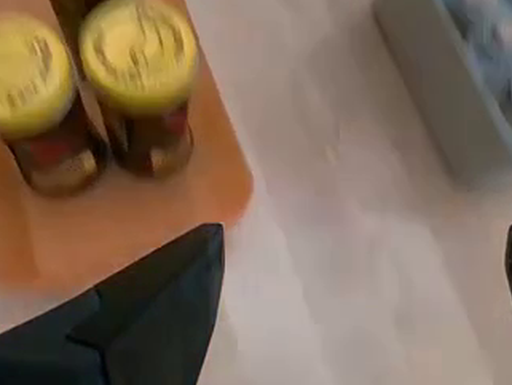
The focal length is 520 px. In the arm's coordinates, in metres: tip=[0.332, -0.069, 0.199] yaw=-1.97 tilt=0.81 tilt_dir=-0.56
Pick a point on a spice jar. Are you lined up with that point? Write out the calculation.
Spice jar: at (3, 56)
Spot straight below the gripper: (277, 338)
Error right in the image ≈ -0.126 m
Error up in the image ≈ 0.095 m
Image right, in the arm's axes = (cos(yaw), sin(yaw)) = (cos(-1.97), sin(-1.97)) = (-0.389, -0.921)
Image up, in the arm's axes = (-sin(yaw), cos(yaw)) = (0.921, -0.389)
Move = error right × image right + error up × image up = -0.126 × (-0.389, -0.921) + 0.095 × (0.921, -0.389) = (0.137, 0.079) m
Target = tip + move = (0.332, -0.069) + (0.137, 0.079) = (0.469, 0.010) m
Distance to move = √(0.137² + 0.079²) = 0.158 m
Lined up (within 0.02 m)? 0.158 ≥ 0.02, so no
